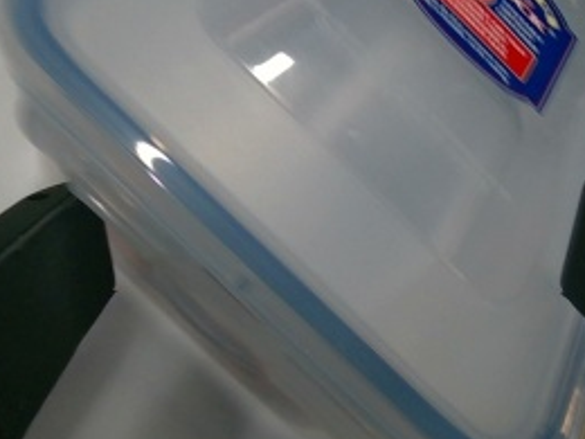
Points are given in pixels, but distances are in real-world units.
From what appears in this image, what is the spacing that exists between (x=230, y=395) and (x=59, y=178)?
0.075m

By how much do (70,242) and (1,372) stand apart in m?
0.023

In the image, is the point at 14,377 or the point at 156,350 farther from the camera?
the point at 156,350

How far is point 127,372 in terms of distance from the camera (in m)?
0.123

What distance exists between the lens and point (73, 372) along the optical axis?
118 millimetres

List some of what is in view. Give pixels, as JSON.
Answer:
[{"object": "container", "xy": [311, 165]}]

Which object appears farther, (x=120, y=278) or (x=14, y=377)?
(x=120, y=278)

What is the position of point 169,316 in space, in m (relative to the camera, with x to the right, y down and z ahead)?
(-0.033, 0.026, 0.132)

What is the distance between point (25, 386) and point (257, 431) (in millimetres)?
74

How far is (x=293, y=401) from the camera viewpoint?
132 mm

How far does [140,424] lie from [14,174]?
72 millimetres

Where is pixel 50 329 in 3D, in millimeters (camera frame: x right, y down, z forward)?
(-37, 17, 76)

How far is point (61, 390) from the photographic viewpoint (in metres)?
0.116

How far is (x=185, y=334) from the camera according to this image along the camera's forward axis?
132 mm

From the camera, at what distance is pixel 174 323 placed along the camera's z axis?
0.433 feet

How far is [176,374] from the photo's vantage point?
128mm

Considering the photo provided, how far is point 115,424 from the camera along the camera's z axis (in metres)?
0.118
